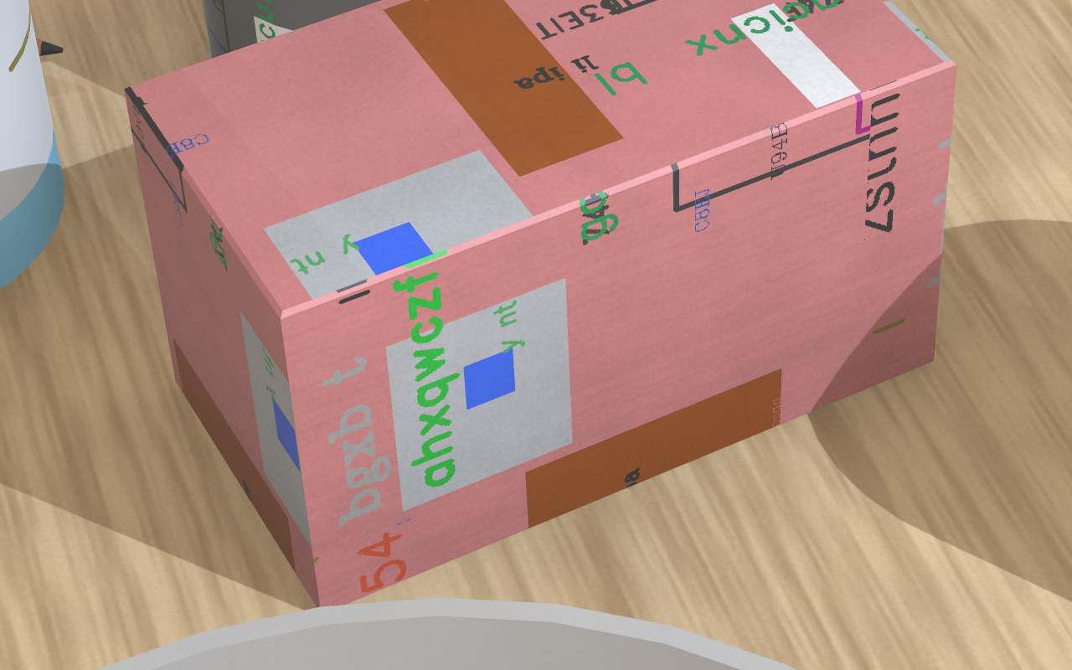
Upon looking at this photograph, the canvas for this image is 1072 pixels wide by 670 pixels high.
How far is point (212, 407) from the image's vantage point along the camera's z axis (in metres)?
0.502

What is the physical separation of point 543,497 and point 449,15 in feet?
0.273

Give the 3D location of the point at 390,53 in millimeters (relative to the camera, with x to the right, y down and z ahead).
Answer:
(-24, -47, 479)

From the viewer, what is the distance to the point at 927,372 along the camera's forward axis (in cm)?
51.8

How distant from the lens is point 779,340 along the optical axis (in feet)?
1.622

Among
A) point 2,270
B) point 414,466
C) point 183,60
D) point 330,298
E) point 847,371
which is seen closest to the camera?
point 330,298

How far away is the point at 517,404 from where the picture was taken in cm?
47.2

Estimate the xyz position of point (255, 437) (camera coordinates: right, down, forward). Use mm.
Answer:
(-47, 17, 479)

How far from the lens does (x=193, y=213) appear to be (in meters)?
0.462

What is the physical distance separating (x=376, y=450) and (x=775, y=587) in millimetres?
73

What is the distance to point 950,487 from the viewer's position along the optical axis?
1.633 feet

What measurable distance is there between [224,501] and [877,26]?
0.139m

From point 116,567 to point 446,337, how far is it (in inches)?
3.11

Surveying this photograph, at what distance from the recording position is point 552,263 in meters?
0.455

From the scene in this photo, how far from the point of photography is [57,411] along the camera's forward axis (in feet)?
1.705

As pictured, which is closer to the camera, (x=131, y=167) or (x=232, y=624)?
(x=232, y=624)

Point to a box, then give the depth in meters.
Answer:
(533, 252), 0.452 meters

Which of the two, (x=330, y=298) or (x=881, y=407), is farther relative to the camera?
(x=881, y=407)
